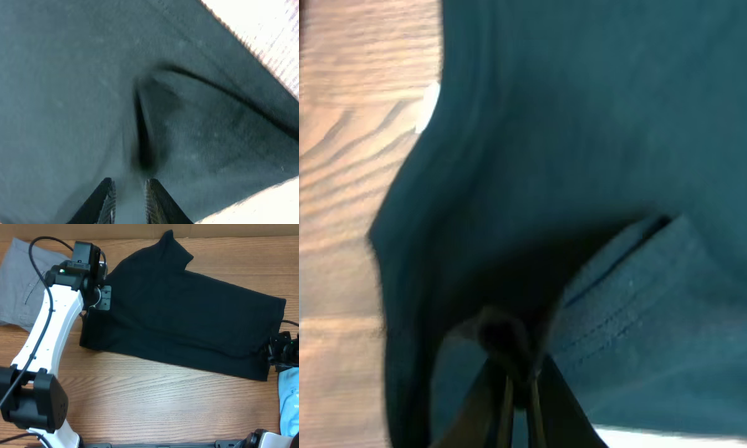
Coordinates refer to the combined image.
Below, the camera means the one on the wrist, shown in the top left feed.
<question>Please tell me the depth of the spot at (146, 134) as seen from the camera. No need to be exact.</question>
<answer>167 mm</answer>
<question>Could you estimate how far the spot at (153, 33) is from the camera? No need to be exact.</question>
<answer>127 mm</answer>
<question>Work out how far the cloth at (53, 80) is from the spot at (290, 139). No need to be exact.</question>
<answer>175 mm</answer>
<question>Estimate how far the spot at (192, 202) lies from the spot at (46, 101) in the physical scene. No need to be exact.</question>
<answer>160 mm</answer>
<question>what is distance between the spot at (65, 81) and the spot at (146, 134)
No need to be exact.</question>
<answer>79 mm</answer>
